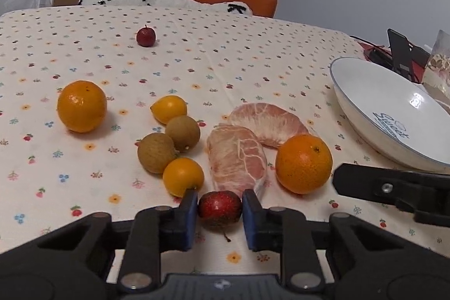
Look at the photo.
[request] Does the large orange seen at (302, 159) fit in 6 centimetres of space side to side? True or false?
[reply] true
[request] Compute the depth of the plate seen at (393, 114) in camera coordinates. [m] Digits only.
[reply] 0.33
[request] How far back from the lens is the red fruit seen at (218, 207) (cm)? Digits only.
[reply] 15
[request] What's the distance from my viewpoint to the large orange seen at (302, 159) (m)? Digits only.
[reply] 0.18
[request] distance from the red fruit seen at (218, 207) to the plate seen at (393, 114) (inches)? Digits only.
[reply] 12
